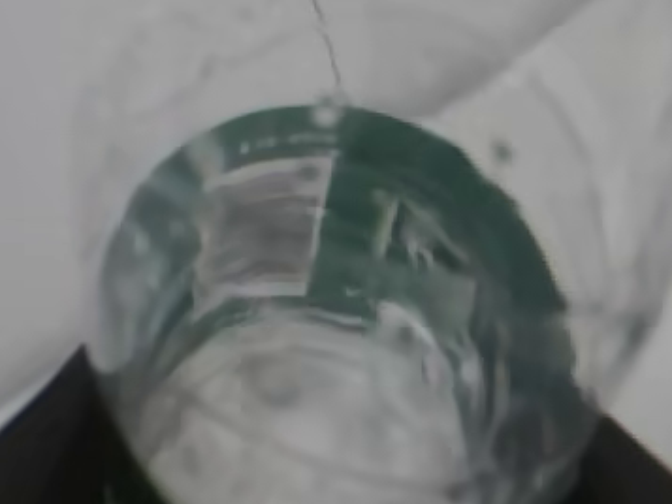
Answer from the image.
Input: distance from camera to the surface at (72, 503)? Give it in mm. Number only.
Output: 95
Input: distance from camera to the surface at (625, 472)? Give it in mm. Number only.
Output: 93
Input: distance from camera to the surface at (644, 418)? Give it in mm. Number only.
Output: 308
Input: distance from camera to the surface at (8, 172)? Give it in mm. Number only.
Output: 374
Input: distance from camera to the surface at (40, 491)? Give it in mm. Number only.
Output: 86
